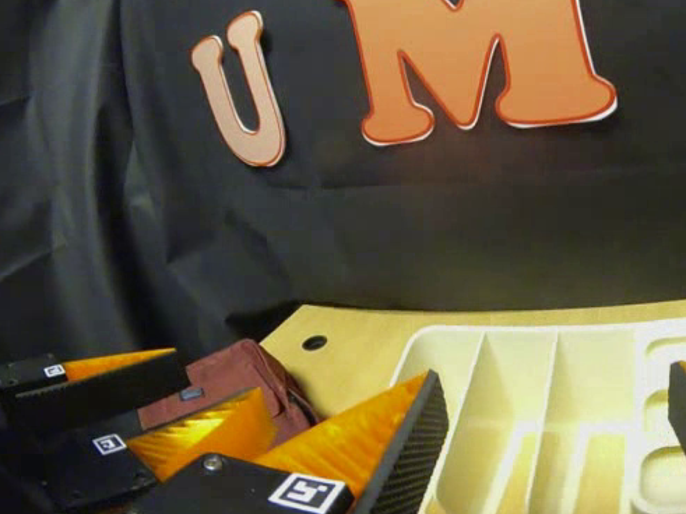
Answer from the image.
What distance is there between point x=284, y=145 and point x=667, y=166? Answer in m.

0.628 meters.

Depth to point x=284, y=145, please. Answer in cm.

78.8 centimeters.

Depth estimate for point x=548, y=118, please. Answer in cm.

48.8 centimeters.

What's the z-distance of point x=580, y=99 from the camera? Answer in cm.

45.1 centimeters.

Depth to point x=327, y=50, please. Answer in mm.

632 millimeters.

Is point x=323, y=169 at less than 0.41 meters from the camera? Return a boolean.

False

